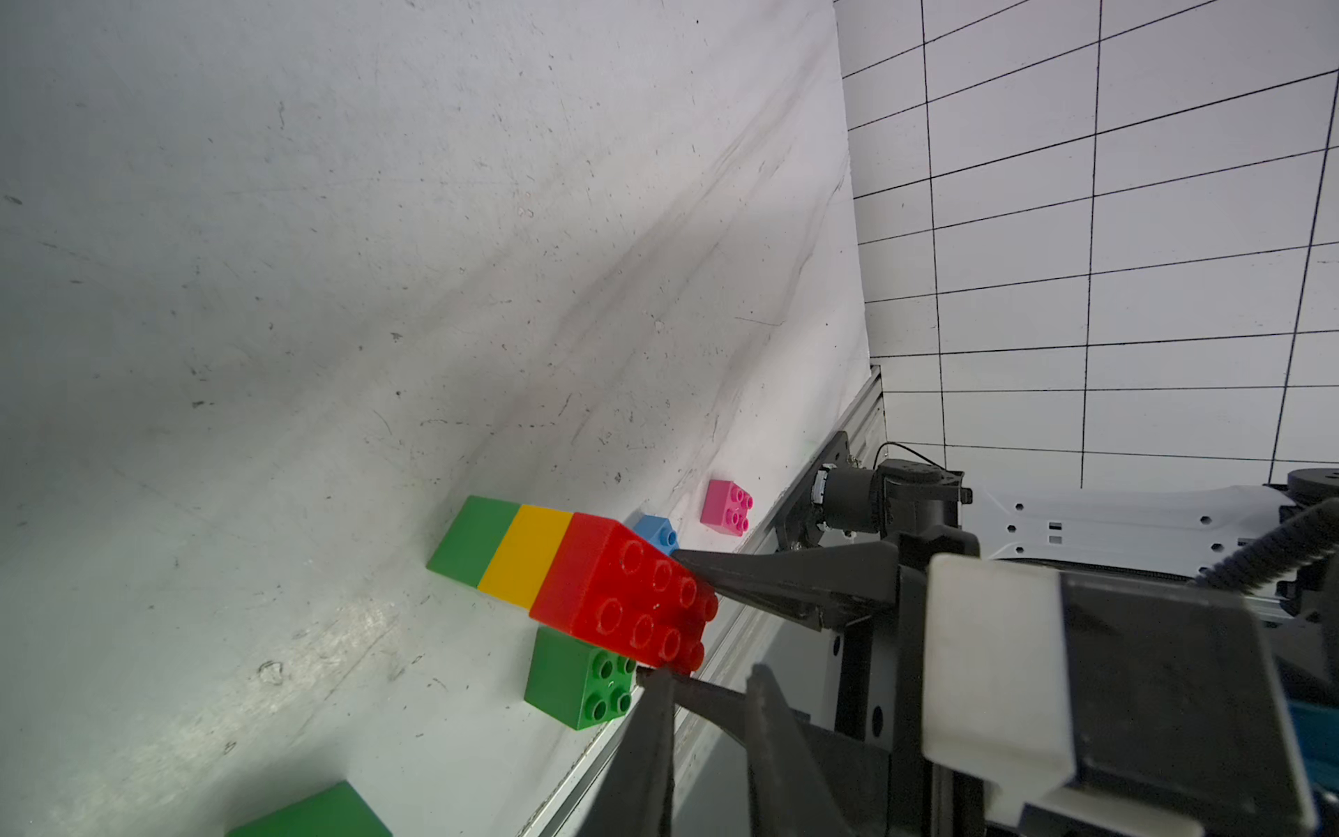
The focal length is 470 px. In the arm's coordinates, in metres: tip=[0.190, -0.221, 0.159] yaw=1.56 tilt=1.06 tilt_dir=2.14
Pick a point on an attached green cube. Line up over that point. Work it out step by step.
Attached green cube: pixel (467, 550)
Spot straight below the gripper: (378, 574)
Error right in the picture ≈ 0.020 m
Error up in the picture ≈ 0.007 m
Picture right, in the arm's axes = (cos(yaw), sin(yaw)) = (cos(1.56), sin(1.56)) = (0.011, 1.000)
Picture up, in the arm's axes = (-sin(yaw), cos(yaw)) = (-1.000, 0.011)
Move = error right × picture right + error up × picture up = 0.020 × (0.011, 1.000) + 0.007 × (-1.000, 0.011) = (-0.007, 0.020) m
Goal = tip + move = (0.190, -0.221) + (-0.007, 0.020) = (0.183, -0.201) m
Length of the move = √((-0.007)² + 0.020²) = 0.021 m
Lined up to begin with (within 0.02 m)? 0.021 ≥ 0.02, so no
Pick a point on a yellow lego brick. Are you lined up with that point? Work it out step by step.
Yellow lego brick: pixel (527, 550)
Spot straight below the gripper: (378, 574)
Error right in the picture ≈ 0.020 m
Error up in the picture ≈ 0.012 m
Picture right, in the arm's axes = (cos(yaw), sin(yaw)) = (cos(1.56), sin(1.56)) = (0.011, 1.000)
Picture up, in the arm's axes = (-sin(yaw), cos(yaw)) = (-1.000, 0.011)
Move = error right × picture right + error up × picture up = 0.020 × (0.011, 1.000) + 0.012 × (-1.000, 0.011) = (-0.012, 0.020) m
Goal = tip + move = (0.190, -0.221) + (-0.012, 0.020) = (0.178, -0.201) m
Length of the move = √((-0.012)² + 0.020²) = 0.023 m
Lined up (within 0.02 m)? 0.023 ≥ 0.02, so no
